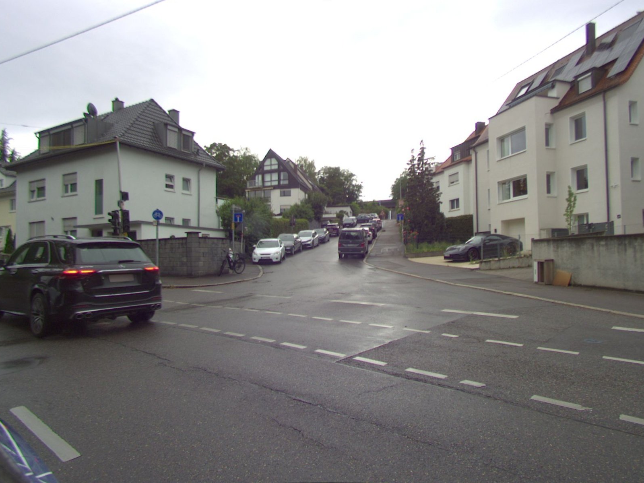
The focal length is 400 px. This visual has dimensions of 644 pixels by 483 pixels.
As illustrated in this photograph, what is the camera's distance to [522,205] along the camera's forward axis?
25814 millimetres

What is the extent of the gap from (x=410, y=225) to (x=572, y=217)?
11556mm

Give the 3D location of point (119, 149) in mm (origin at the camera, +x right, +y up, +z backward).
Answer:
(-12315, 5436, -24621)

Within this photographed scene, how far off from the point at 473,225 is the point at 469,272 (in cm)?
1845

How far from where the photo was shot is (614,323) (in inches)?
268

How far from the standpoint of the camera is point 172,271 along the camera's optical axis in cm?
690

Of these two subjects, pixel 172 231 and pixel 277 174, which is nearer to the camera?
pixel 172 231

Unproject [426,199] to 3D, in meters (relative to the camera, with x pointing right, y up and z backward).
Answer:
(8.42, 3.27, -32.12)

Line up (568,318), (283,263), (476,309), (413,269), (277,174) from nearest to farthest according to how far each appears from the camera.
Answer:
(568,318) → (476,309) → (413,269) → (283,263) → (277,174)

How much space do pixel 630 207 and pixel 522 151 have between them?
7.24 metres

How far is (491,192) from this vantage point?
28659 millimetres

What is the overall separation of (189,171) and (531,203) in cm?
2328

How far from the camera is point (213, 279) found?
693 inches

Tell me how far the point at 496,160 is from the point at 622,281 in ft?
62.3

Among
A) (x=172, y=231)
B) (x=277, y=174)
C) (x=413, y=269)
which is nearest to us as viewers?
(x=413, y=269)

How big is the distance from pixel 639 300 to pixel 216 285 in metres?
13.0

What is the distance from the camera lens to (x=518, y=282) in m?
13.9

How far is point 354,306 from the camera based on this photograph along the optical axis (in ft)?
31.0

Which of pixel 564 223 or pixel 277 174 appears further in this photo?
pixel 277 174

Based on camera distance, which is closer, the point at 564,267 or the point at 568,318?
the point at 568,318

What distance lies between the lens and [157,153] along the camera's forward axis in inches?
1038

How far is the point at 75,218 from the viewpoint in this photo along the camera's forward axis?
2676 centimetres

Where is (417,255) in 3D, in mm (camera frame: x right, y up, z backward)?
(6324, -916, -26552)
